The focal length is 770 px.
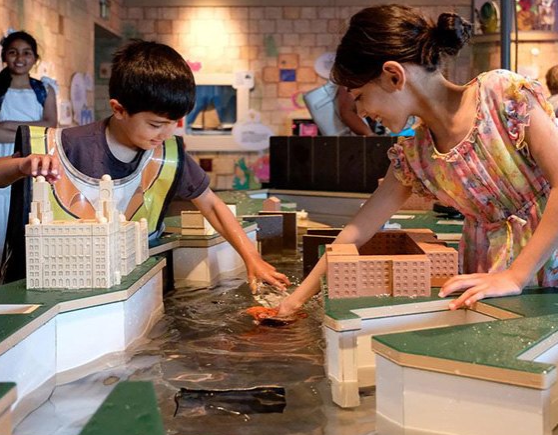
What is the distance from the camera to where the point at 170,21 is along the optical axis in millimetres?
10884

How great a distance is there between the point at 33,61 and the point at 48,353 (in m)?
4.01

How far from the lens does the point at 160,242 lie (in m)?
2.93

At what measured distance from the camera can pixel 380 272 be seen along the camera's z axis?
74.9 inches

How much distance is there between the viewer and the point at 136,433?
99 cm

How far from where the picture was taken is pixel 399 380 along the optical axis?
1.38m

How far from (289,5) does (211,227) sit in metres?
8.14

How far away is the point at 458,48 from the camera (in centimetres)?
200

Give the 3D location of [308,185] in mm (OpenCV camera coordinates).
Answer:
(256, -273, 6529)

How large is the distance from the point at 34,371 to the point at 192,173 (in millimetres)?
1451

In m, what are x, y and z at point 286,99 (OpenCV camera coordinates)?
(0.12, -1.69, 11.00)

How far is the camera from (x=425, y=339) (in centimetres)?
145

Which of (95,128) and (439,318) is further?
(95,128)

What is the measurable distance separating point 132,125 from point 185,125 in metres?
8.63

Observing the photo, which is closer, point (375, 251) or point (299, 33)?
point (375, 251)

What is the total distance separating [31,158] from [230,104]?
8876mm

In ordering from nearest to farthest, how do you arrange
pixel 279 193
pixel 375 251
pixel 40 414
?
pixel 40 414, pixel 375 251, pixel 279 193

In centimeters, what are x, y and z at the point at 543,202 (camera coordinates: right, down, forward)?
(71, -4, 204)

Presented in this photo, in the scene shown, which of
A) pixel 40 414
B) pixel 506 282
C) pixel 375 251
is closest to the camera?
pixel 40 414

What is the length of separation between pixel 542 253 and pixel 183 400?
0.92 m

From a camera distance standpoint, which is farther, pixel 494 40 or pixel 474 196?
pixel 494 40

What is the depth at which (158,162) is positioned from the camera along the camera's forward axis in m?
2.86

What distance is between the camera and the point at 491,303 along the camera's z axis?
1775mm
